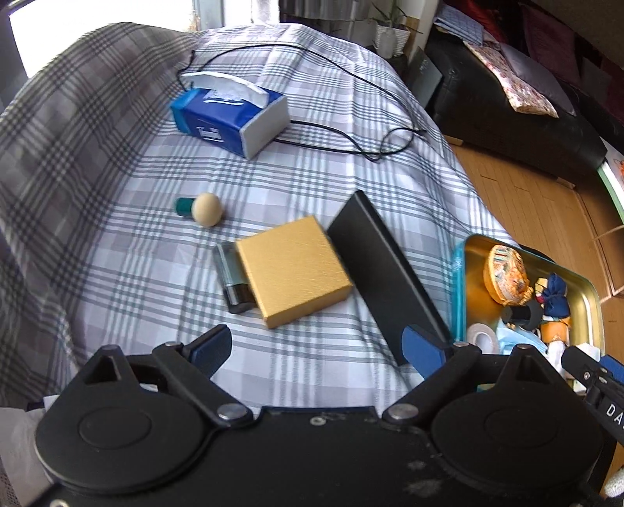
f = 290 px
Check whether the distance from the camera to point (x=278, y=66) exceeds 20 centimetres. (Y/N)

Y.

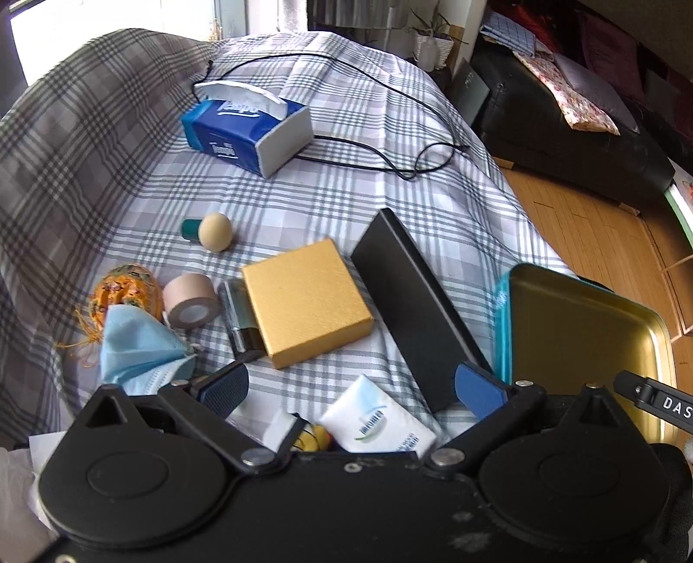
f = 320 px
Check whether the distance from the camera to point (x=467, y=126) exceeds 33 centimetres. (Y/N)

Y.

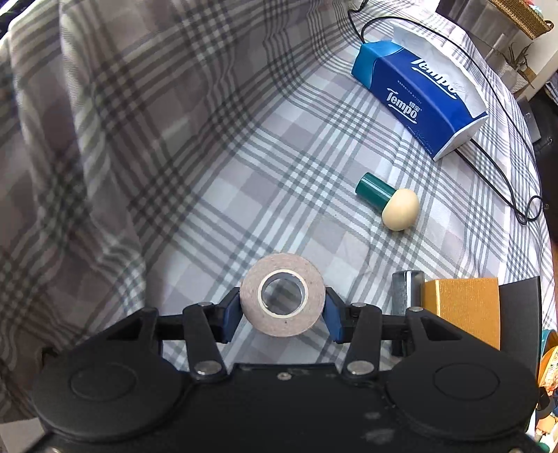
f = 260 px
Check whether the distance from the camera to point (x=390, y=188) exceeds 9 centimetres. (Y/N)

Y.

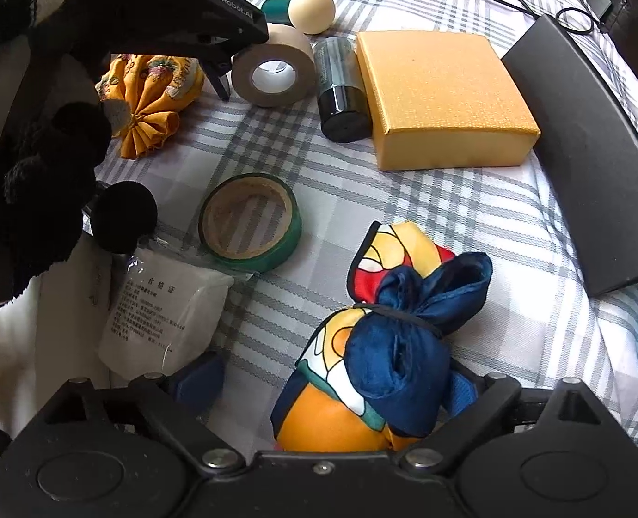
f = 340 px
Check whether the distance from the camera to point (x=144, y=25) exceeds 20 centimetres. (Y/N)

N.

